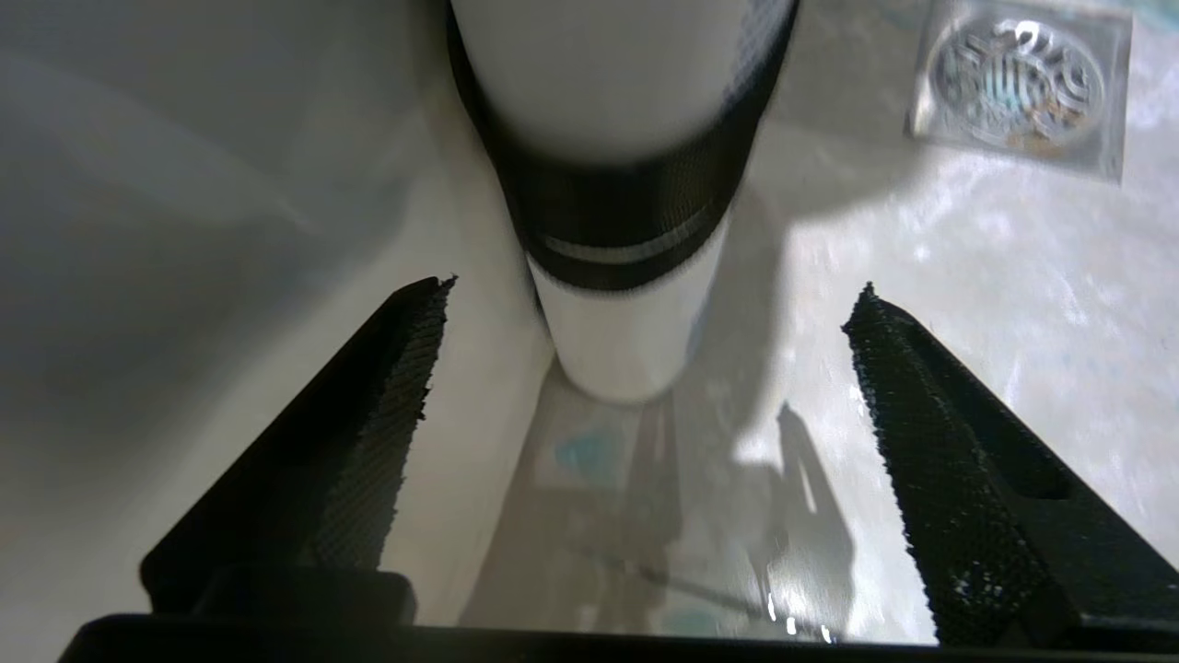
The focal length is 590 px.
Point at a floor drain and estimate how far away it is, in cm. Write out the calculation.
Position in the image: (1017, 83)
Opposite edges: (917, 59), (1125, 98)
Apparent size = sqrt((1125 - 917)^2 + (98 - 59)^2) = 212 px
Real size ≈ 9.7 cm
Depth = focal length * real size / apparent size = 590 * 9.7 / 212 = 27.0 cm
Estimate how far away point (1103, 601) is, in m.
0.06
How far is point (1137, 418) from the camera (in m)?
0.23
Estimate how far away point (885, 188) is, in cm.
27.0
